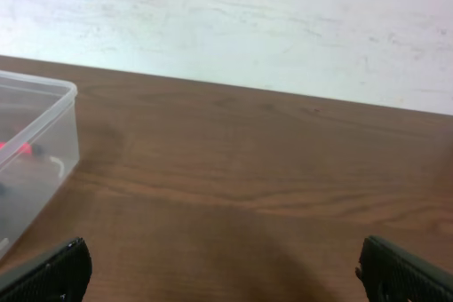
the container at (5, 107) camera range = 13.2 inches.
